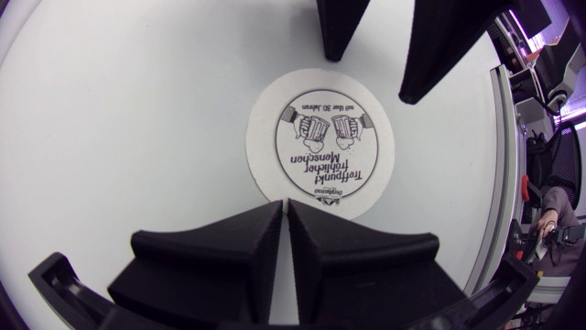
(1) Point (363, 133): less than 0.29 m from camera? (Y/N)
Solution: Y
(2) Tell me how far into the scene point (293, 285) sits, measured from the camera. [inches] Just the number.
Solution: 4.2
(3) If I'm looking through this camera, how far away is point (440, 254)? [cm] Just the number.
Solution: 13.1
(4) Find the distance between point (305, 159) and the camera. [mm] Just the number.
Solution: 131
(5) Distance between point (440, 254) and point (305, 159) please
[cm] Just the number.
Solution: 15.8
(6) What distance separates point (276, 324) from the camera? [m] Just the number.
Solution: 0.100
